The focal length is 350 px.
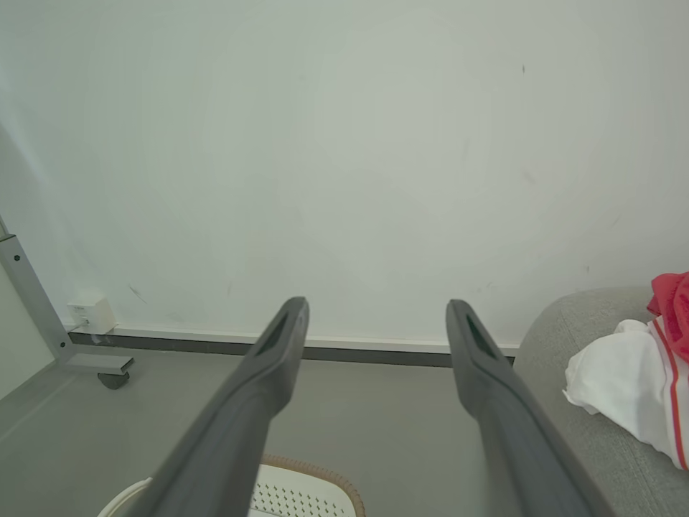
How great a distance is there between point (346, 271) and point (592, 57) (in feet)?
1.779

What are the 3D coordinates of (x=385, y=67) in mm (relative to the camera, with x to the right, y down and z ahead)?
(64, -301, 567)

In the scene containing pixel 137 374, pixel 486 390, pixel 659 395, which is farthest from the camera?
pixel 137 374

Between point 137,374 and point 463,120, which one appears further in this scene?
point 137,374

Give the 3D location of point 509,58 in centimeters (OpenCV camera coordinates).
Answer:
(24.7, -30.0, 51.5)

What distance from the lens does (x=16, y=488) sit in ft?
2.048

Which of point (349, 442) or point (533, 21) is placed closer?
point (533, 21)

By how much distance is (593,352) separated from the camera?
0.268 metres

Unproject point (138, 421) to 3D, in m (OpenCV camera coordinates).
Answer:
(-0.434, 0.342, 0.743)

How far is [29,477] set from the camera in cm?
64.5

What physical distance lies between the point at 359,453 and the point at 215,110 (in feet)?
2.185

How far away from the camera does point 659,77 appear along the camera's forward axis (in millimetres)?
466

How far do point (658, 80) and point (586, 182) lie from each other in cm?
16.6

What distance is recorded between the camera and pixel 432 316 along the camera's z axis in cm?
72.8

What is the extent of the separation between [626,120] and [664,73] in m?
0.074

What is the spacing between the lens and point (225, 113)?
66.5cm

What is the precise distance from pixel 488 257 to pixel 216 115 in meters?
0.563

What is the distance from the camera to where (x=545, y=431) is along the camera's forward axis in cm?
5.9

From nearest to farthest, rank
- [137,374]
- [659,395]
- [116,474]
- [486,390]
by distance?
[486,390]
[659,395]
[116,474]
[137,374]

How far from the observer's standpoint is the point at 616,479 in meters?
0.212

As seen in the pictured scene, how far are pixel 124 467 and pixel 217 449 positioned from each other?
0.775 meters

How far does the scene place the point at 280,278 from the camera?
2.568 ft

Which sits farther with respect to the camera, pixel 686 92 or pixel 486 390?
pixel 686 92
